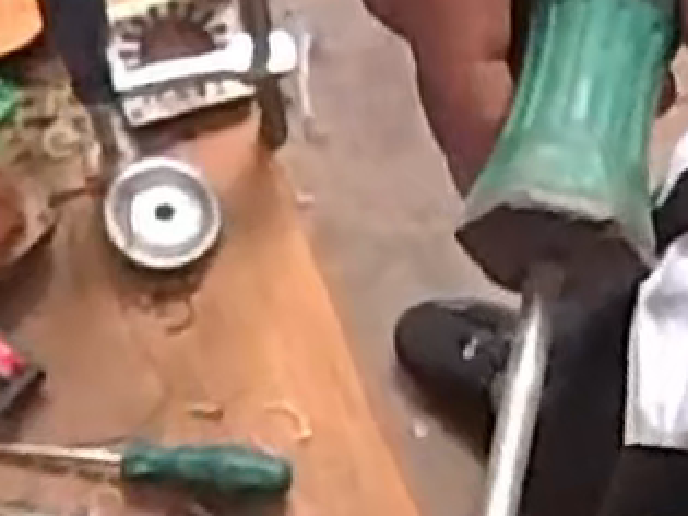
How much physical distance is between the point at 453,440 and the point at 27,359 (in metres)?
0.76

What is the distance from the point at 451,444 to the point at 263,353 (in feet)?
2.34

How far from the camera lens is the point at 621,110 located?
0.23 m

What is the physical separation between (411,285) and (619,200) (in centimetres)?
142.9

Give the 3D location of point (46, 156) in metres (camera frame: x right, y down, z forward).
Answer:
(-0.170, -0.058, 0.924)

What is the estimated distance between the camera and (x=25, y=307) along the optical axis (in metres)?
0.89

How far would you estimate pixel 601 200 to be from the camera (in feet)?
0.72

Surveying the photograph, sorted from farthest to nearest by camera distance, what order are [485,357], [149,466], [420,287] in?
1. [420,287]
2. [485,357]
3. [149,466]

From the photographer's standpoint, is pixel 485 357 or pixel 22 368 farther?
pixel 485 357

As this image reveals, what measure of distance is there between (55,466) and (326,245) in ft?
2.71

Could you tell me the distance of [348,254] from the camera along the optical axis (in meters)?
1.66

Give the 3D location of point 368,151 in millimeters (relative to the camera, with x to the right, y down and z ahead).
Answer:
(26, -114, 1709)

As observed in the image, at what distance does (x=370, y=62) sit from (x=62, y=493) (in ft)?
3.12

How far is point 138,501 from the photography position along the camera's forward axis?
0.85 metres

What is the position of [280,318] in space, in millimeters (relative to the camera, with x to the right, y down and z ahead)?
(-35, 33, 885)

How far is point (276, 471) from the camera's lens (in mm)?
835

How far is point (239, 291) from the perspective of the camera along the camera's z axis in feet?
2.90

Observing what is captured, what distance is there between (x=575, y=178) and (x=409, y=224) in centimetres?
146.1

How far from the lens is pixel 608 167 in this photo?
0.23 m

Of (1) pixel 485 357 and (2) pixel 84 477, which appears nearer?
(2) pixel 84 477

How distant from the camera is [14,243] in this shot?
0.86m

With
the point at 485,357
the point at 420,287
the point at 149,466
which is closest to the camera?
the point at 149,466

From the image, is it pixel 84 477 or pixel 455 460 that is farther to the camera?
pixel 455 460
